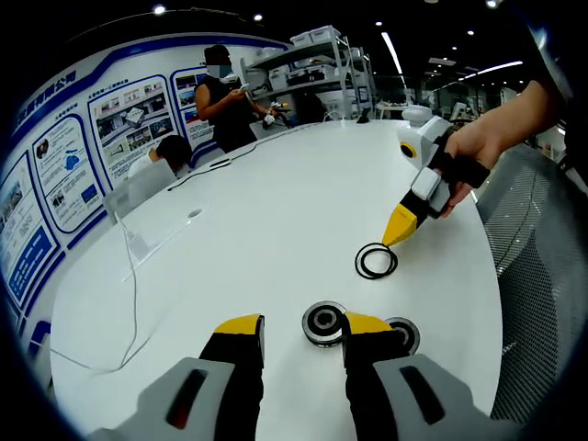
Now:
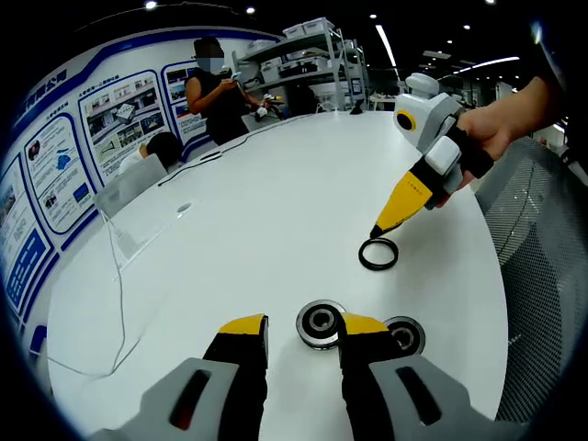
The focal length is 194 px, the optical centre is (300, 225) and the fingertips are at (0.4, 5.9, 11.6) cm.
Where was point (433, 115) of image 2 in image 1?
[424, 141]
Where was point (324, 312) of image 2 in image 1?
[327, 312]
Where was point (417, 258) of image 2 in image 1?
[416, 265]
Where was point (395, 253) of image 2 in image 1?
[394, 261]
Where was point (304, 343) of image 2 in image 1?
[309, 340]
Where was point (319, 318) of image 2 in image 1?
[322, 318]
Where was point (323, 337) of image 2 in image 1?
[327, 335]
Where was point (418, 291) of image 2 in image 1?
[416, 296]
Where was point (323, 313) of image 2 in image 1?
[327, 313]
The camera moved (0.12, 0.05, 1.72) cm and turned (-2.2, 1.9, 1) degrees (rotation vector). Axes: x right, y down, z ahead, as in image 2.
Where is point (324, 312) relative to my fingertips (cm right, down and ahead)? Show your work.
Match in image 1: (327, 312)
Lens distortion: too large to triangulate
Depth by eye ≈ 14.5 cm
Right of the camera ≈ 2.0 cm
Down from the camera ≈ 7.0 cm
From the fingertips = (right, down, depth) - fingertips = (2.0, 7.0, 14.5) - (0.4, 5.9, 11.6) = (1.6, 1.1, 2.9) cm
If I closed now, would that point be between the fingertips? no
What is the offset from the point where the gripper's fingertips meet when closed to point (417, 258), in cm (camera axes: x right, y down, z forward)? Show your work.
Match in image 1: (416, 265)
Lens distortion: too large to triangulate
Depth by eye ≈ 18.7 cm
Right of the camera ≈ 13.1 cm
Down from the camera ≈ 3.7 cm
From the fingertips = (right, down, depth) - fingertips = (13.1, 3.7, 18.7) - (0.4, 5.9, 11.6) = (12.7, -2.2, 7.1) cm
If I closed now, would that point be between the fingertips? no
